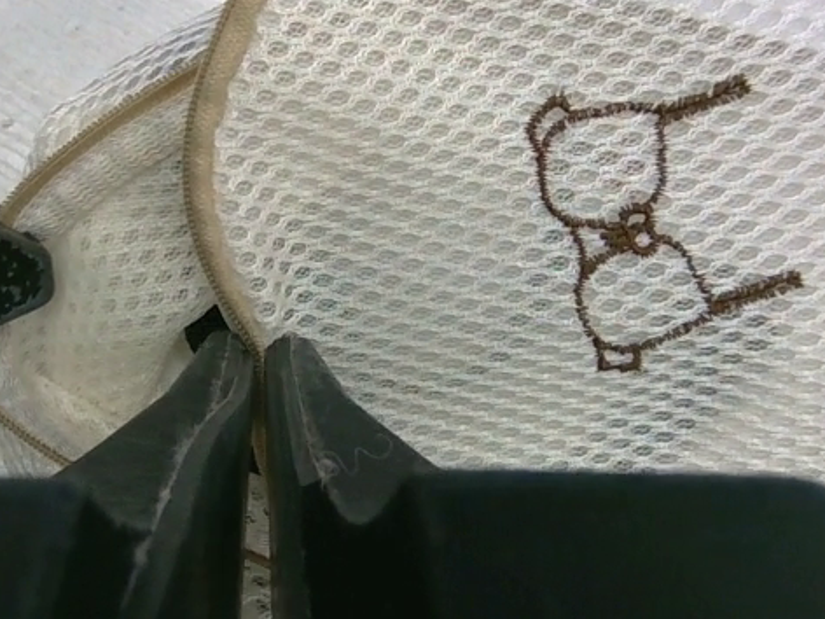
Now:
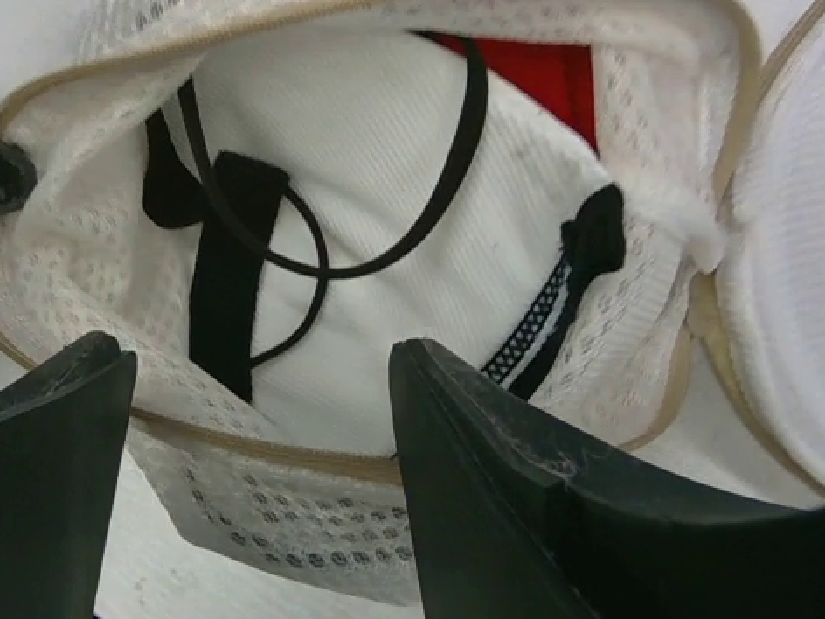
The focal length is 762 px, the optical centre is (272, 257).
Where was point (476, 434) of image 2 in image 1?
on the gripper
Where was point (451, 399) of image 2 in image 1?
on the gripper
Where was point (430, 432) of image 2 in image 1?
on the gripper
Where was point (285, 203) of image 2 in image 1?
moved
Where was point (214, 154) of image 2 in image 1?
moved
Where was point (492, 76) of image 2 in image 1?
moved
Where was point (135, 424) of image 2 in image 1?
moved
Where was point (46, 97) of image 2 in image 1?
moved
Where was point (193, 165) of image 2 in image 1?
moved
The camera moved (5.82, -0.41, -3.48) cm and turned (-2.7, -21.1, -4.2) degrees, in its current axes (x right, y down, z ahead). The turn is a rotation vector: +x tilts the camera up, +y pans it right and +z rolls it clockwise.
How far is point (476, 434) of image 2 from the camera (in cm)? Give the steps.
Match in image 1: it moves with the camera, so can't triangulate
Estimated depth ≈ 9.3 cm
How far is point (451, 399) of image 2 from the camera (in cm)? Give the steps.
Match in image 1: it moves with the camera, so can't triangulate
Estimated depth ≈ 10.6 cm
